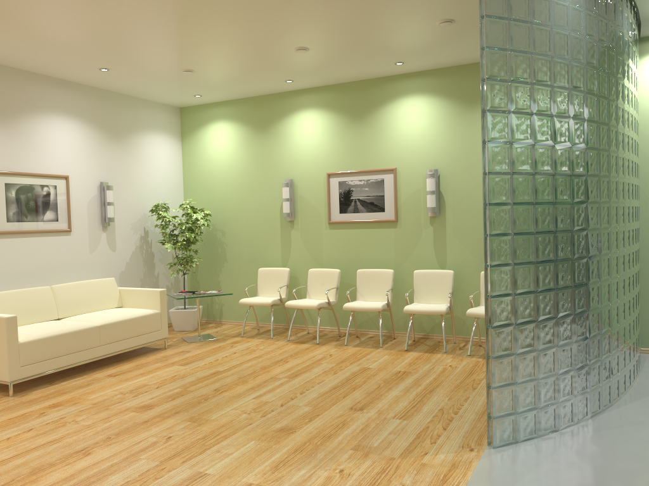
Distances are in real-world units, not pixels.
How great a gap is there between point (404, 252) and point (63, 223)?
13.9ft

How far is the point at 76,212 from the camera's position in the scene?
23.0ft

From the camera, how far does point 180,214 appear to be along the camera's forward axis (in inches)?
344

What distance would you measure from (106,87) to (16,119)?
52.5 inches

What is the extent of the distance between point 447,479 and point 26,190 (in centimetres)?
555

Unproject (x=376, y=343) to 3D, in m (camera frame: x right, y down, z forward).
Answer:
(0.64, 1.23, 6.90)

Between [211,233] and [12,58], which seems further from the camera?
[211,233]

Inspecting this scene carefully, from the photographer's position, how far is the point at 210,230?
28.2 ft

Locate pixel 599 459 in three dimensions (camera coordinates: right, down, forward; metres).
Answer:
(1.70, 1.34, 3.48)

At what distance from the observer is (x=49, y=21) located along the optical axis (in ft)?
16.2

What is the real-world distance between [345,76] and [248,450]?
16.1ft

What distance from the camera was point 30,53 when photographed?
5.82 metres

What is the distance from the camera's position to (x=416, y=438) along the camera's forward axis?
12.8ft

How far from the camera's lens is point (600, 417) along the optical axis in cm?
419

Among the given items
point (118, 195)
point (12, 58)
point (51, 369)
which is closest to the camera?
point (51, 369)

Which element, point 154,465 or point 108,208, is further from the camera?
point 108,208

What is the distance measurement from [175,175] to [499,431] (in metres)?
6.43

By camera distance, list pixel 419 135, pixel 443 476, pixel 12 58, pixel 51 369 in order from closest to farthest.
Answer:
1. pixel 443 476
2. pixel 51 369
3. pixel 12 58
4. pixel 419 135

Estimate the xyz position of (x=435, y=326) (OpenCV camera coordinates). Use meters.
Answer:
(1.39, 1.06, 7.07)

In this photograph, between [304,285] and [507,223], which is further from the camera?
[304,285]

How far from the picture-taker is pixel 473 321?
6844 millimetres

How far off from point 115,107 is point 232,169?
1803 mm

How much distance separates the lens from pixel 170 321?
335 inches
